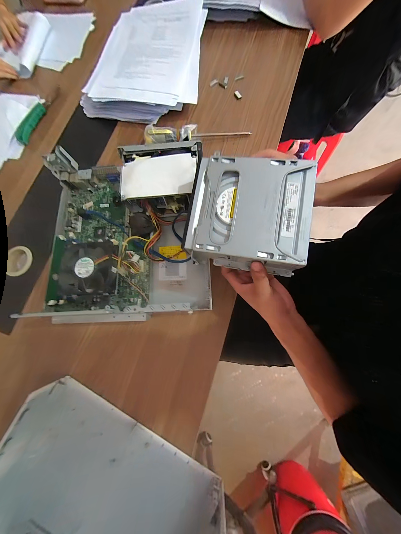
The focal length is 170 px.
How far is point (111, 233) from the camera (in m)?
0.30
